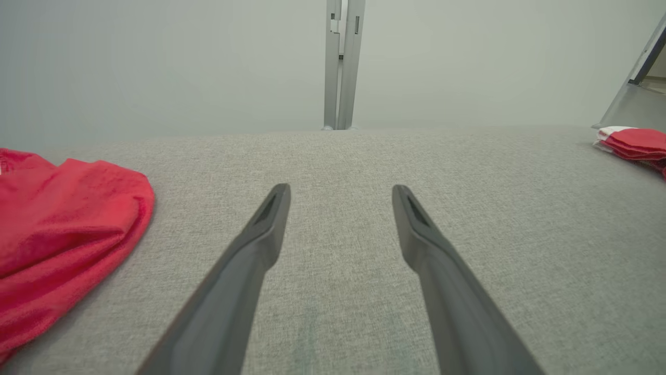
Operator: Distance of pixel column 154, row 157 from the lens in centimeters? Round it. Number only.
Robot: 29
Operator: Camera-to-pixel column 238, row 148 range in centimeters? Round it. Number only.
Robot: 32
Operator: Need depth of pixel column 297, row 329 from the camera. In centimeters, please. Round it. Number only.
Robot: 14
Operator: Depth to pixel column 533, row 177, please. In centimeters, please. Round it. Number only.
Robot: 29
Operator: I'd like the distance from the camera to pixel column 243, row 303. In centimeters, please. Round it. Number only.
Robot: 7
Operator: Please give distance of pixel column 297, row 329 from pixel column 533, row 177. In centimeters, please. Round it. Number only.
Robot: 30
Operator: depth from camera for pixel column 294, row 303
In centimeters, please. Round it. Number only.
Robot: 16
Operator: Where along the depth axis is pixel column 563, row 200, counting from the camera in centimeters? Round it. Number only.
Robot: 25
